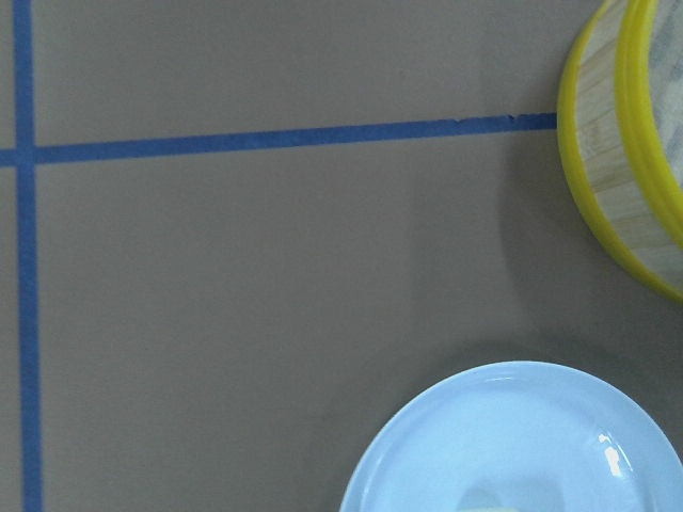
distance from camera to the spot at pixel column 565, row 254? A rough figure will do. 281 mm.
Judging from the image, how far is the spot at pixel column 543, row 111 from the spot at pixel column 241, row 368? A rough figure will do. 223 mm.
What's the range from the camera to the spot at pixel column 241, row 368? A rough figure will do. 265 mm.
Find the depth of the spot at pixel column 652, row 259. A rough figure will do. 254 mm.
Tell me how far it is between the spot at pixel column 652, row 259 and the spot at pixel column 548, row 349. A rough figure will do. 71 mm.
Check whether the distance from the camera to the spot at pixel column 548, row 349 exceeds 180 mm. Yes.
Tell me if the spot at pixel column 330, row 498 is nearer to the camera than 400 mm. Yes.
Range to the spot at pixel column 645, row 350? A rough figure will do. 280 mm.
